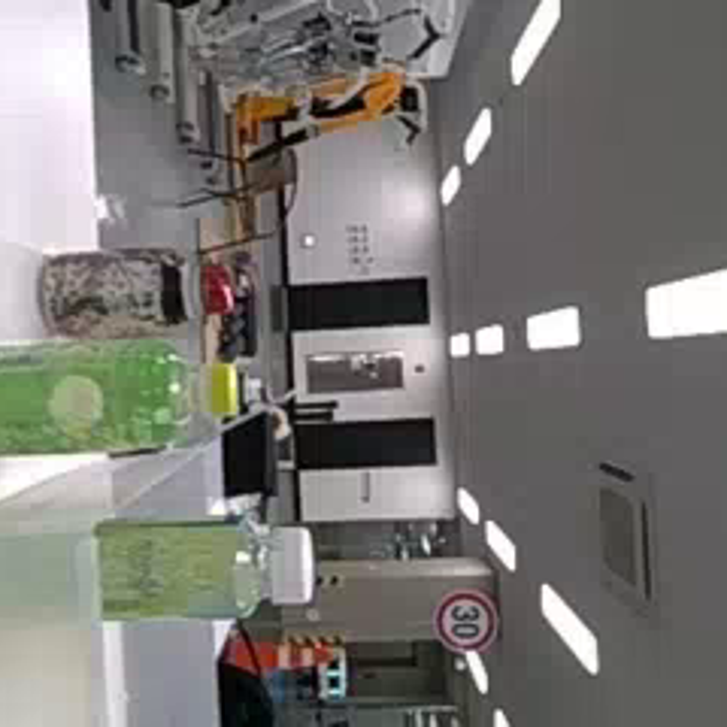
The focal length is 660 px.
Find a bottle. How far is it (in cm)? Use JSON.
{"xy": [62, 398], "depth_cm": 34.5}
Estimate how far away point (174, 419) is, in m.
0.356
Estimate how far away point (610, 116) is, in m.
4.031
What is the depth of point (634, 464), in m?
3.870
